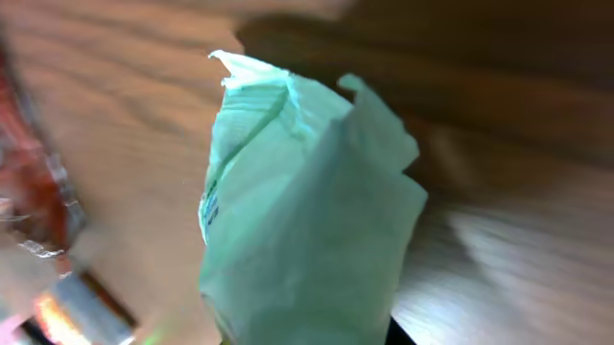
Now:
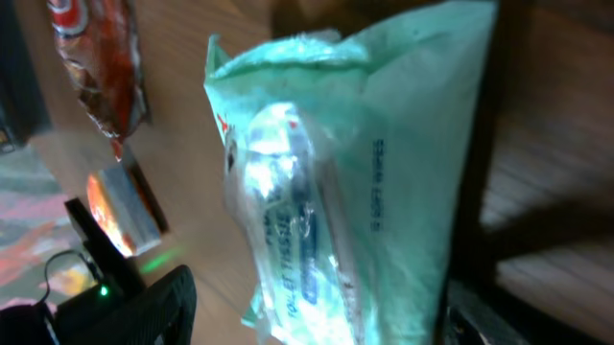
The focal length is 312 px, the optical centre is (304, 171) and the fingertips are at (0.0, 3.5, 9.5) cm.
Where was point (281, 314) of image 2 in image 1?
out of view
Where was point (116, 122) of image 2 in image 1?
[55, 239]
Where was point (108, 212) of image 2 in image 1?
[70, 327]
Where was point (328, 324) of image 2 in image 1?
out of view
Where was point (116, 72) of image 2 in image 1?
[43, 192]
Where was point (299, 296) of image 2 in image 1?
out of view
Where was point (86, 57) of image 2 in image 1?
[8, 188]
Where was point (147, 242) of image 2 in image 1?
[119, 343]
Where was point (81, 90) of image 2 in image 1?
[11, 220]
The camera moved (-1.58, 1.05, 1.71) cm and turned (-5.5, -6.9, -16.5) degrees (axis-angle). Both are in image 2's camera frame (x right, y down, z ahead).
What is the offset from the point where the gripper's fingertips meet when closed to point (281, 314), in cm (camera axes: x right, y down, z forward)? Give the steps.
In image 1: out of view, so can't triangulate
Estimated depth ≈ 8.8 cm
Right of the camera = (x − centre x) × depth ÷ focal length = (281 − 304) × 8.8 ÷ 312 = -0.6 cm
Down from the camera = (y − centre y) × depth ÷ focal length = (314 − 171) × 8.8 ÷ 312 = 4.0 cm
From the fingertips = (right, down, depth) − fingertips = (-0.6, 4.0, 8.8) − (0.0, 3.5, 9.5) = (-0.6, 0.5, -0.7) cm
Would closing now pinch that exact spot? yes
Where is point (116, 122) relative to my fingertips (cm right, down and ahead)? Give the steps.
In image 1: (55, 239)
Lens distortion: small
Without the rotation = (55, 239) rotated by (5.5, 6.9, 16.5) degrees = (108, 143)
Shift in y = 143 − 122 = 21 px
Pixels from centre = 143 − 171 = -28 px
Depth = (focal length × move down − pixels from centre × move ahead) ÷ shift = (312 × 1.05 − (-28) × 1.71) ÷ 21 = (327.6 − (-47.88)) ÷ 21 = 375.48 ÷ 21 = 17.9 cm
Right of the camera = (x − centre x) × depth ÷ focal length = (116 − 304) × 17.9 ÷ 312 = -10.8 cm
Down from the camera = (y − centre y) × depth ÷ focal length = (122 − 171) × 17.9 ÷ 312 = -2.8 cm
From the fingertips = (right, down, depth) − fingertips = (-10.8, -2.8, 17.9) − (0.0, 3.5, 9.5) = (-10.8, -6.3, 8.4) cm
Would closing now pinch that exact spot? no
